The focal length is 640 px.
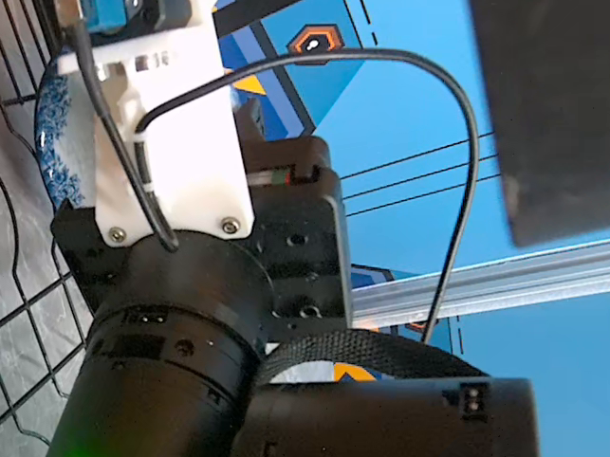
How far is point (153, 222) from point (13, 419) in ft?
0.544

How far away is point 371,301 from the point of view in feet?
3.242

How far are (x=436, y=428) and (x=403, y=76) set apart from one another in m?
0.548

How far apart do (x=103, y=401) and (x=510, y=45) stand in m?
0.134

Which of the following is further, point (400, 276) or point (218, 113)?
point (400, 276)

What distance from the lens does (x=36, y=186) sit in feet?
1.172

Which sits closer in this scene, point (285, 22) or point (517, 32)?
point (517, 32)

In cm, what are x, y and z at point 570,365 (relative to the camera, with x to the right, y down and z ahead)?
(30.5, 16.6, 90.1)

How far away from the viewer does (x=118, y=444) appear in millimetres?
159

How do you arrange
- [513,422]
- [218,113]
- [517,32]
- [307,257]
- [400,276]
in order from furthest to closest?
[400,276], [307,257], [218,113], [513,422], [517,32]

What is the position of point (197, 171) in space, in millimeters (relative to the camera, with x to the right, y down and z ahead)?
(-33, -16, 198)

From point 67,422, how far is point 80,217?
81 millimetres

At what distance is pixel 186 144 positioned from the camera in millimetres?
193

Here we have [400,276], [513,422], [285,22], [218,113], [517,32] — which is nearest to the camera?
[517,32]

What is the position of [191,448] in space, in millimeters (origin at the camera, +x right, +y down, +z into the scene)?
(-30, 55, 165)

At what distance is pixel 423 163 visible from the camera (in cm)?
77.3

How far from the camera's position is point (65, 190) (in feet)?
1.081

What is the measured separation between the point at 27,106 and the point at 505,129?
346 millimetres

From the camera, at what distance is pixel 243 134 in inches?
9.51

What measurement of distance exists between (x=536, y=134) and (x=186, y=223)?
146 mm

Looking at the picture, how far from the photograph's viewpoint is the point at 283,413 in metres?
0.154

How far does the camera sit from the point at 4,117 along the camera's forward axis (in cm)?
34.0

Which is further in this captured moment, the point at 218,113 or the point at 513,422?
the point at 218,113
